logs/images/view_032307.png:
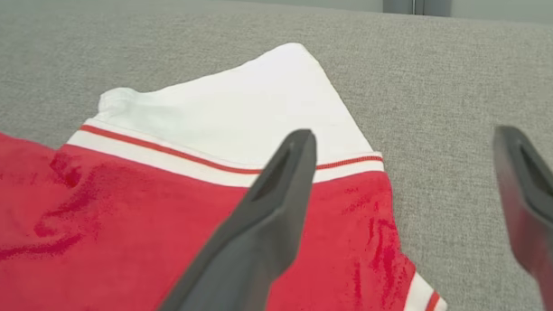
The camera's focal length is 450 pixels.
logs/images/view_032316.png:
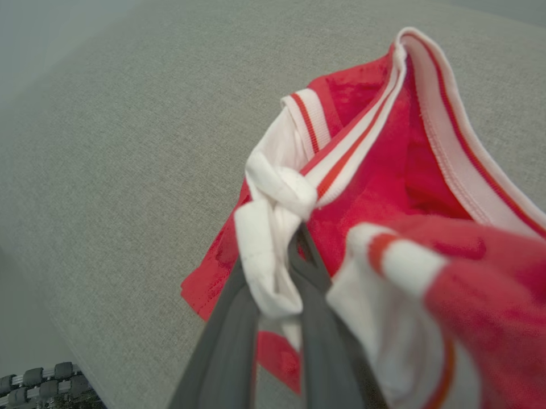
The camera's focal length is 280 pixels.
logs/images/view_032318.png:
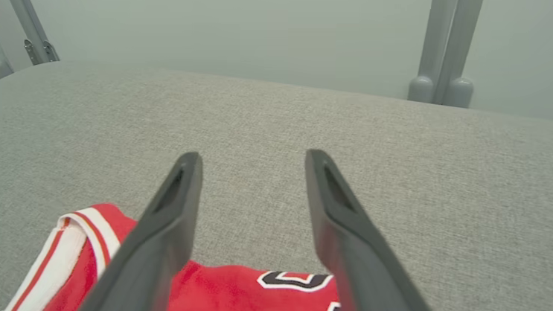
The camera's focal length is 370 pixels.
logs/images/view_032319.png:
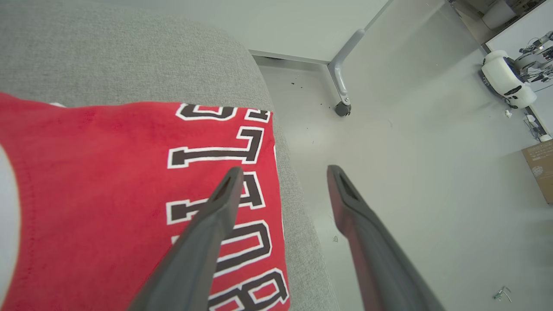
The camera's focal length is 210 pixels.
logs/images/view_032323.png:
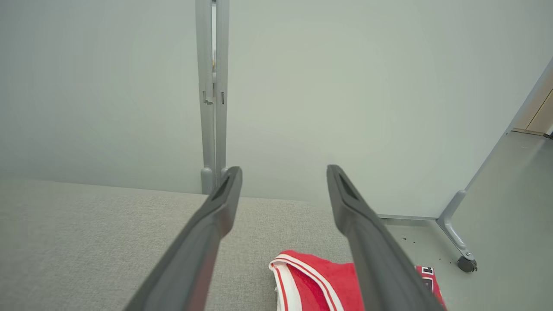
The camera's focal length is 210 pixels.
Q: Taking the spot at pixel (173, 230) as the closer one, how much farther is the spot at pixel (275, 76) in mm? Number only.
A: 168
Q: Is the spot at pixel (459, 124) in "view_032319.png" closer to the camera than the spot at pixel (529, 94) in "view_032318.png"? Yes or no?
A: no
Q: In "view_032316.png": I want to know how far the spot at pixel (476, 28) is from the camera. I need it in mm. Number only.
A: 250
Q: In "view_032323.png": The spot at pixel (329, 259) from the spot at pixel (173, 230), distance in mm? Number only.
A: 256
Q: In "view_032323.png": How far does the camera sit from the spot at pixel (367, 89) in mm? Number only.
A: 537
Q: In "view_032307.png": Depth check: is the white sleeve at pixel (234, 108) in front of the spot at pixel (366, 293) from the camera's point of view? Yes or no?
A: no
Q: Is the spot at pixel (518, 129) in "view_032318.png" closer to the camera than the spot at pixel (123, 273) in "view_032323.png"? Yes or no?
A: no
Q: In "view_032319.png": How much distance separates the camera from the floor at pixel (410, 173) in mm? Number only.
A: 976
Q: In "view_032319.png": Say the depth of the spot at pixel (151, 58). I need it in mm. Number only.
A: 214
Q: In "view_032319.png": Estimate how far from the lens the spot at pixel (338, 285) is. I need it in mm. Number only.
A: 601
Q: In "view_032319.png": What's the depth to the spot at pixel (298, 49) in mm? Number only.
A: 760
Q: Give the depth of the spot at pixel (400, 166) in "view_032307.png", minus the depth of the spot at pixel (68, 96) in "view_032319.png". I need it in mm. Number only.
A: 71
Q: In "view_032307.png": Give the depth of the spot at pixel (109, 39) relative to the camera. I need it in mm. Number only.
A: 366
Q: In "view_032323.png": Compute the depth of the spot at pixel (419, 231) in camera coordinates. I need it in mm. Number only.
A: 986
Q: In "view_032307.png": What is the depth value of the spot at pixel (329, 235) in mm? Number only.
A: 215
